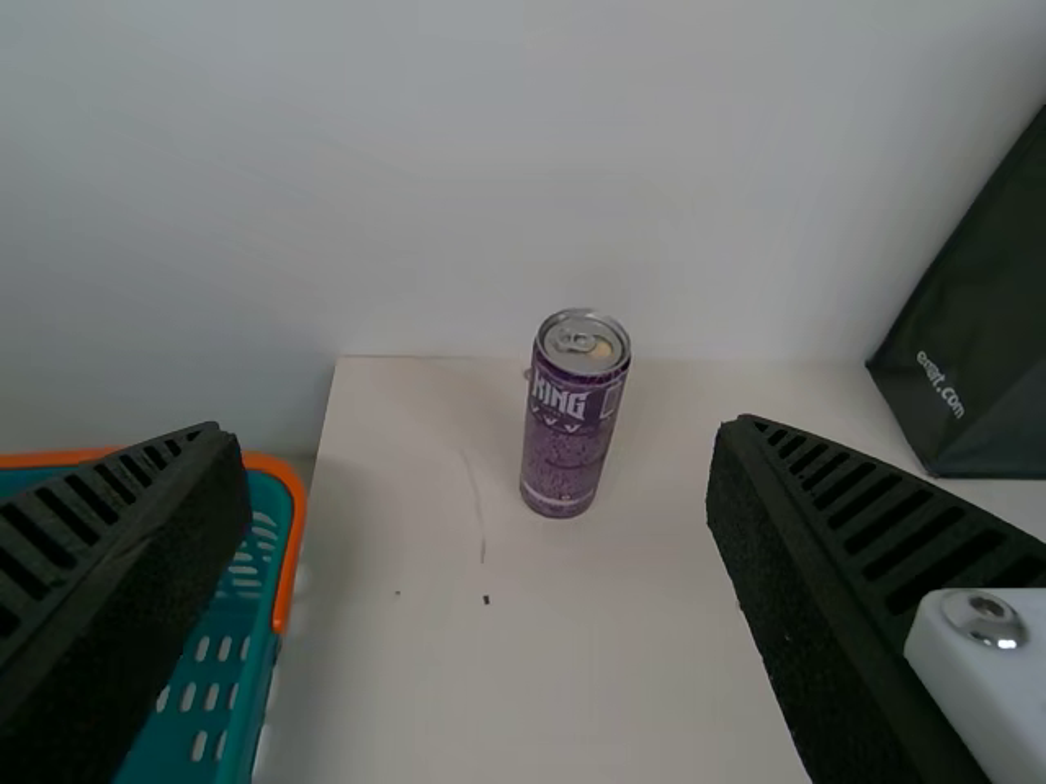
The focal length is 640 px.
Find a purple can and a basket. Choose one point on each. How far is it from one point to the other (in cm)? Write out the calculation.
Purple can: pixel (582, 350), depth ≈ 36.4 cm
Basket: pixel (198, 739), depth ≈ 47.4 cm
Difference in the image plane ≈ 39.9 cm
Depth difference = 47.4 - 36.4 = 11.0 cm
Total distance = √(difference in the image plane² + depth difference²) = √(39.9² + 11.0²) = 41.4 cm
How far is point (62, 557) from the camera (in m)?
0.081
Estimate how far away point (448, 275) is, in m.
0.499
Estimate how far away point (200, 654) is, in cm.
51.2
